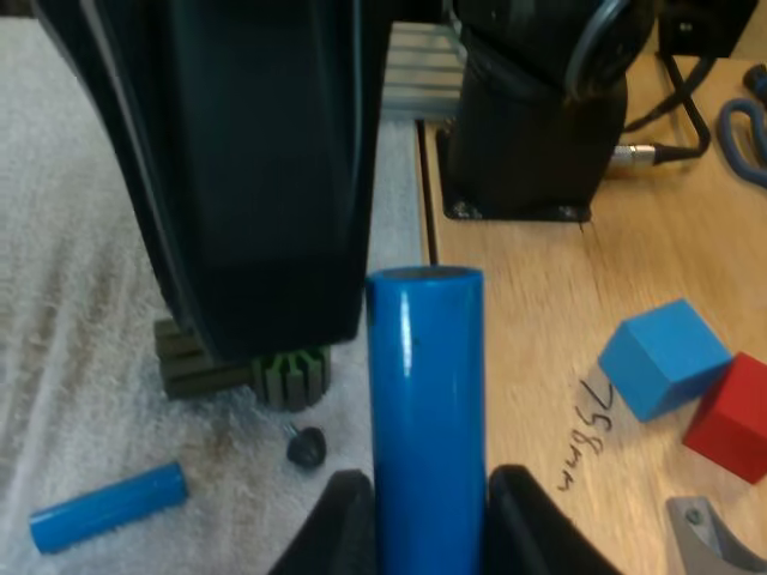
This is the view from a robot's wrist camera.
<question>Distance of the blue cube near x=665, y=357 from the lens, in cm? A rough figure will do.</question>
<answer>~36 cm</answer>
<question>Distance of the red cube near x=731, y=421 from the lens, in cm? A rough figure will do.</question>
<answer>~35 cm</answer>
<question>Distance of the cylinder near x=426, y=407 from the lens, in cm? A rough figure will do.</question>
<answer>~9 cm</answer>
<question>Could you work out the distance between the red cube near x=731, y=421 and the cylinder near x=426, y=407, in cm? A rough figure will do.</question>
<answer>~31 cm</answer>
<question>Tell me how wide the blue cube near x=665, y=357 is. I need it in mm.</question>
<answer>~56 mm</answer>
